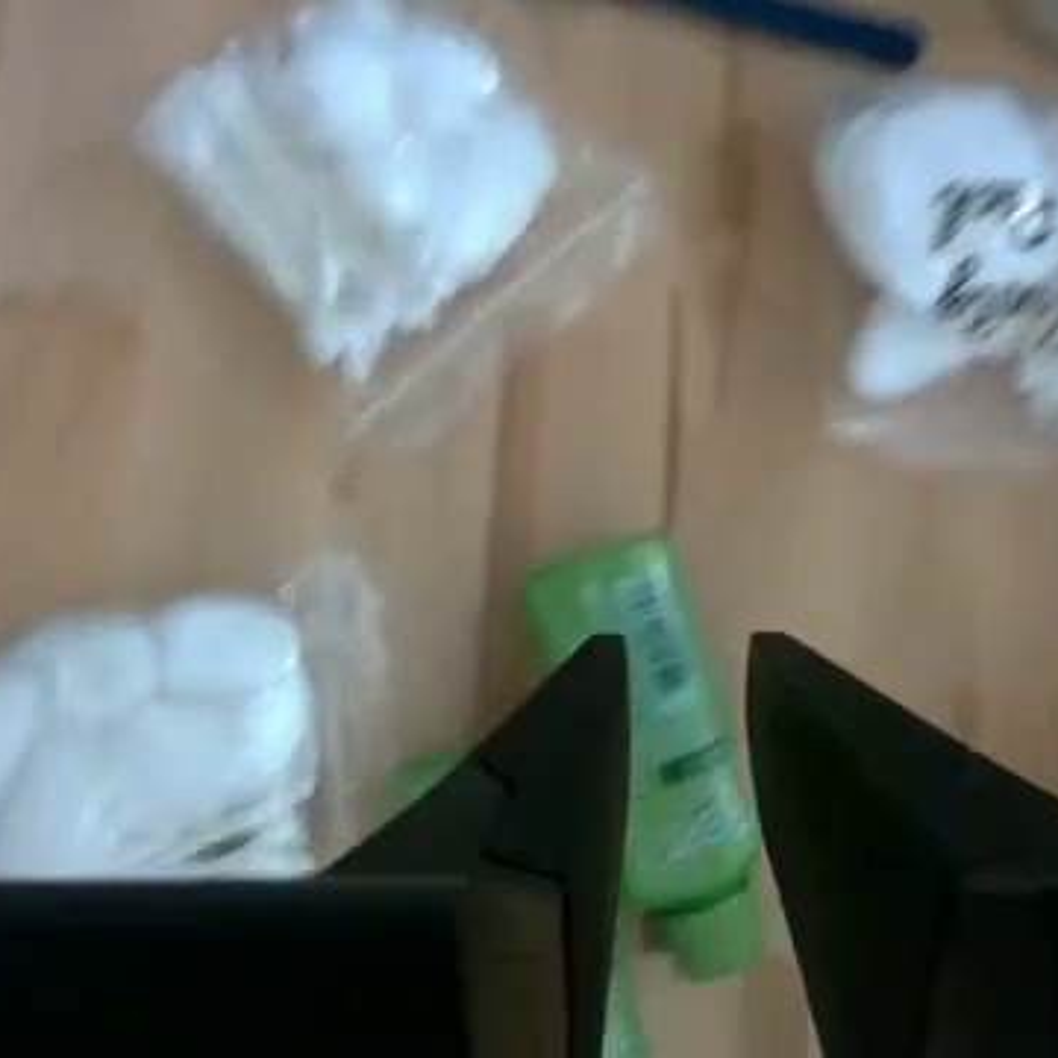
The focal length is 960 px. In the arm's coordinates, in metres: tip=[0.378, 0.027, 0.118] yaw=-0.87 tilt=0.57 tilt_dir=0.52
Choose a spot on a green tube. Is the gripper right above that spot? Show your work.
Green tube: pixel (609, 589)
Spot straight below the gripper: (595, 707)
Error right in the picture ≈ 0.000 m
Error up in the picture ≈ 0.025 m
Picture right, in the arm's axes = (cos(yaw), sin(yaw)) = (cos(-0.87), sin(-0.87)) = (0.645, -0.764)
Picture up, in the arm's axes = (-sin(yaw), cos(yaw)) = (0.764, 0.645)
Move = error right × picture right + error up × picture up = 0.000 × (0.645, -0.764) + 0.025 × (0.764, 0.645) = (0.019, 0.016) m
New position = tip + move = (0.378, 0.027) + (0.019, 0.016) = (0.397, 0.043) m
Distance to move = √(0.019² + 0.016²) = 0.025 m
Lined up (within 0.02 m)? 0.025 ≥ 0.02, so no
